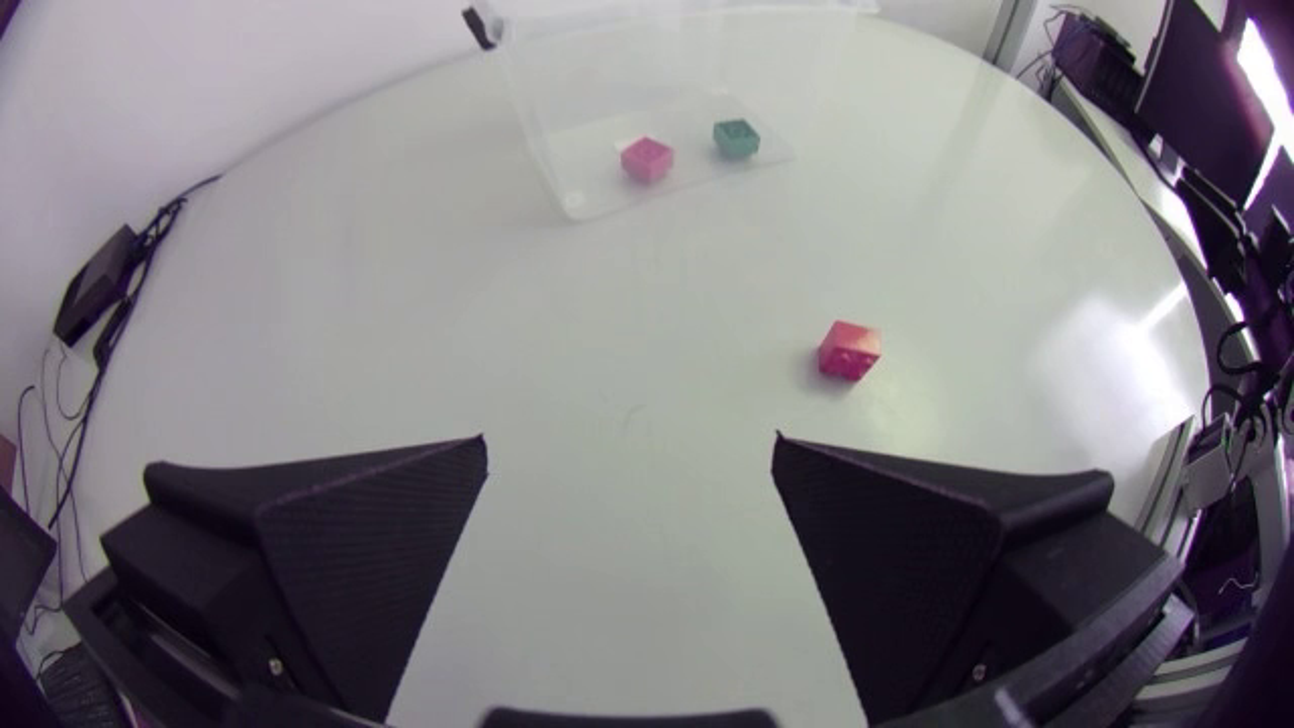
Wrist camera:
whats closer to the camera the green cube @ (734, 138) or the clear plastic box the clear plastic box
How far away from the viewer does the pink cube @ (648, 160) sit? ~35.2 centimeters
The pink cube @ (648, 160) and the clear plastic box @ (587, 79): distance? ~10.9 centimeters
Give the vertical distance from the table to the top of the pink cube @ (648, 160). ~2.7 centimeters
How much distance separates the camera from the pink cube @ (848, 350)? ~25.3 centimeters
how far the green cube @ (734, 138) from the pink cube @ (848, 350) ~21.1 centimeters
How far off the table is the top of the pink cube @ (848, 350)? ~3.2 centimeters
